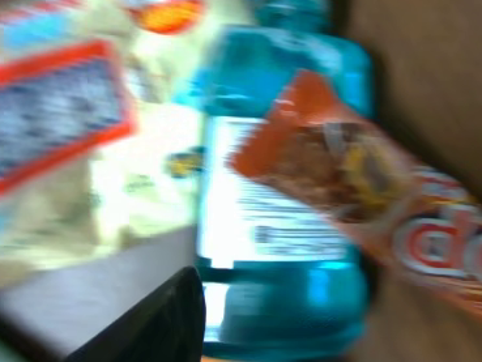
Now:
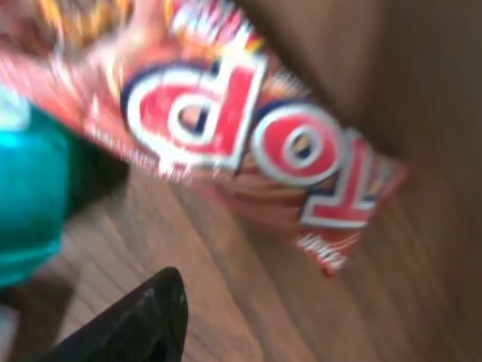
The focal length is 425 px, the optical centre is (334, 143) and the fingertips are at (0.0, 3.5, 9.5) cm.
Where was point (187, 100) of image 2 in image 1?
[431, 236]
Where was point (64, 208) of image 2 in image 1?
[362, 307]
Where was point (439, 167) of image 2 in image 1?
out of view
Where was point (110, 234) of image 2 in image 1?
[376, 330]
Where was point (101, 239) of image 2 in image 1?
[371, 334]
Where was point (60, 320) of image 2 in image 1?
out of view
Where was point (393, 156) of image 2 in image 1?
out of view
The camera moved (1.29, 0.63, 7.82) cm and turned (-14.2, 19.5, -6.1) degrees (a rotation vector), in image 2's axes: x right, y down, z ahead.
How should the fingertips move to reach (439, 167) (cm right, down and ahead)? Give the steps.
Match in image 1: out of view, so can't triangulate
Depth by eye: about 17.8 cm
Right of the camera = (x - centre x) * depth / focal length = (439 - 334) * 17.8 / 425 = 4.4 cm
Down from the camera = (y - centre y) * depth / focal length = (167 - 143) * 17.8 / 425 = 1.0 cm
Offset = (right, down, depth) - fingertips = (4.4, 1.0, 17.8) - (0.0, 3.5, 9.5) = (4.4, -2.5, 8.3) cm
Would the fingertips close on that exact spot? no
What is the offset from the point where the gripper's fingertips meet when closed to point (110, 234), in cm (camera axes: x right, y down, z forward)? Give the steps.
Match in image 1: (376, 330)
Lens distortion: small
With the camera's turn undone = (376, 330) rotated by (14.2, -19.5, 6.1) degrees = (217, 213)
Parallax in x = 217 - 110 = 107 px
Pixels from centre = 217 - 334 = -117 px
Depth = (focal length * move right - pixels from centre * move ahead) / parallax = (425 * 1.29 - (-117) * 7.82) / 107 = (548.25 - (-914.94)) / 107 = 1463.19 / 107 = 13.7 cm
Right of the camera = (x - centre x) * depth / focal length = (110 - 334) * 13.7 / 425 = -7.2 cm
Down from the camera = (y - centre y) * depth / focal length = (234 - 143) * 13.7 / 425 = 2.9 cm
Offset = (right, down, depth) - fingertips = (-7.2, 2.9, 13.7) - (0.0, 3.5, 9.5) = (-7.2, -0.6, 4.2) cm
Would the fingertips close on that exact spot? no
